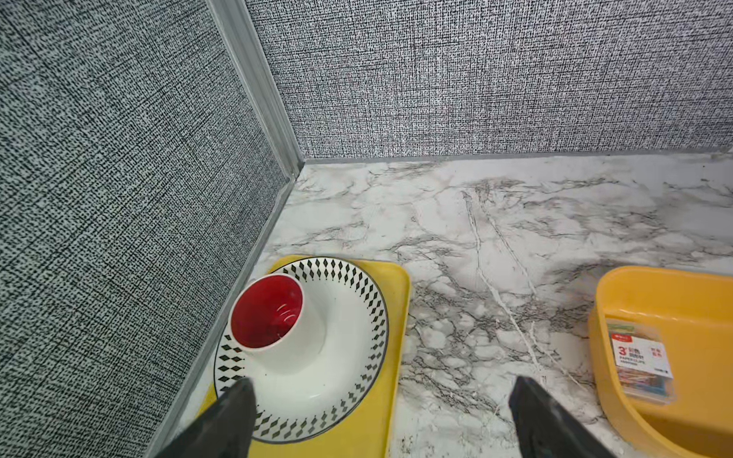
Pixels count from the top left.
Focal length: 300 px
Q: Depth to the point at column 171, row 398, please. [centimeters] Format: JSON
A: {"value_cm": 40.9}
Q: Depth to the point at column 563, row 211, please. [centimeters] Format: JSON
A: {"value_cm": 42.8}
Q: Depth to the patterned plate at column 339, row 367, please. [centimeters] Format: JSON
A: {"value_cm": 34.1}
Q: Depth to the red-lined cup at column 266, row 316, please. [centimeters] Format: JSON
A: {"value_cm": 34.8}
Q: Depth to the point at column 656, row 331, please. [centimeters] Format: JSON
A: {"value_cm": 29.3}
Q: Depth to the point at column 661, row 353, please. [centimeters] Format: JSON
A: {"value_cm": 26.9}
